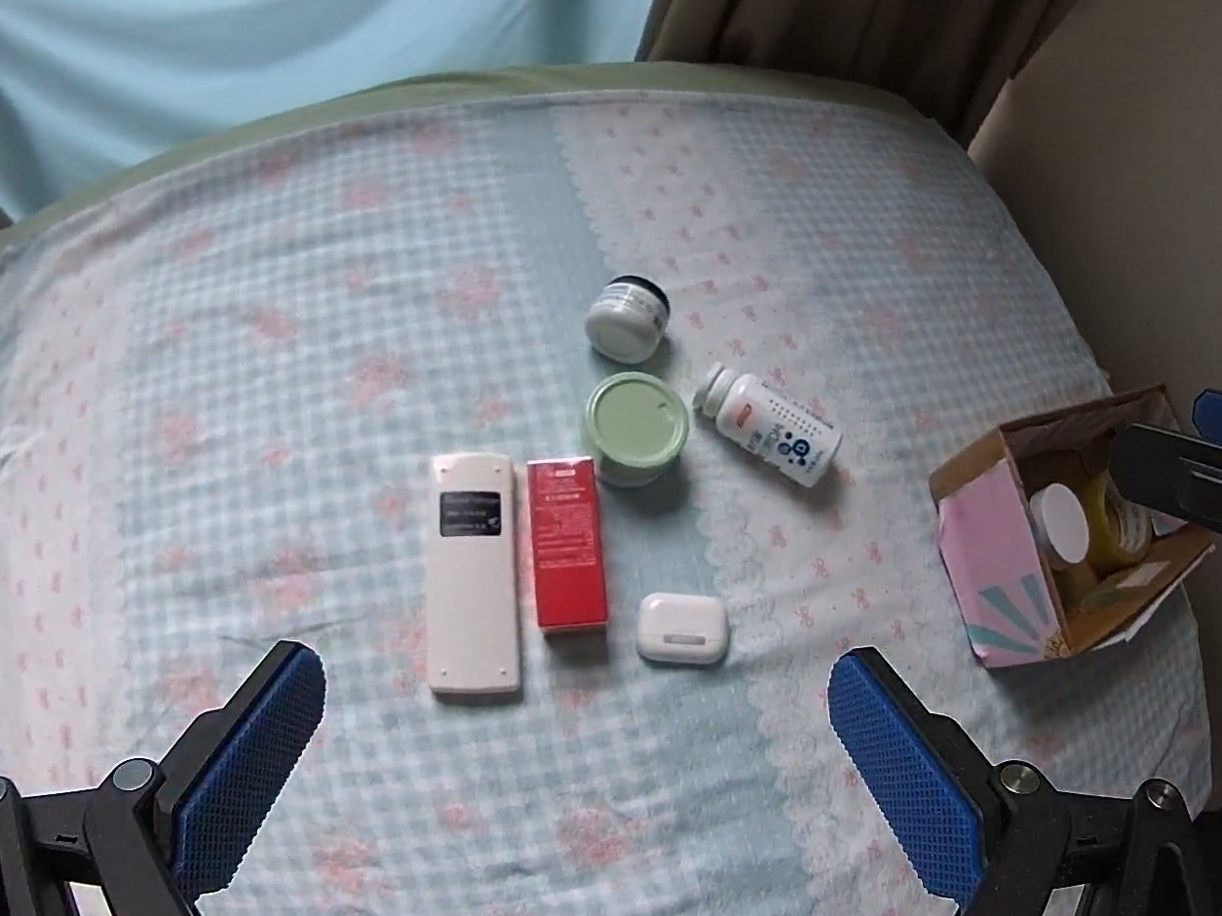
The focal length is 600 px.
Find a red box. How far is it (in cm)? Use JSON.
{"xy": [570, 543], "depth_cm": 35.7}
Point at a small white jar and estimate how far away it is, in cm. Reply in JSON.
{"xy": [626, 317], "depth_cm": 40.9}
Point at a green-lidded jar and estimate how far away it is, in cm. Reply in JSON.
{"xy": [635, 426], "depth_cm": 39.0}
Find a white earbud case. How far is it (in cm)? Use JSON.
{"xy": [682, 629], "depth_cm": 36.5}
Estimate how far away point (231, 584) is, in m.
0.358
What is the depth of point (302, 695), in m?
0.102
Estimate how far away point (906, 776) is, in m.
0.077
